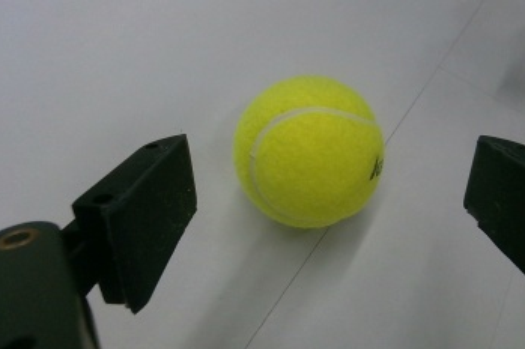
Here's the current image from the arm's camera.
For a two-finger grasp, how wide is the tennis ball in centimetres? Just the number.
Answer: 5.9
Along the viewing direction, how far away is the tennis ball in centimetres? Just the number.
Answer: 11.7
